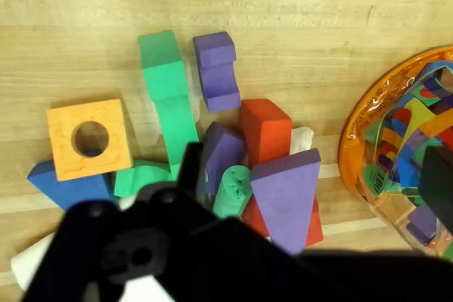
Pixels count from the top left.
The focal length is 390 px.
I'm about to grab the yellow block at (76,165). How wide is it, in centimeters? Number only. 7.4
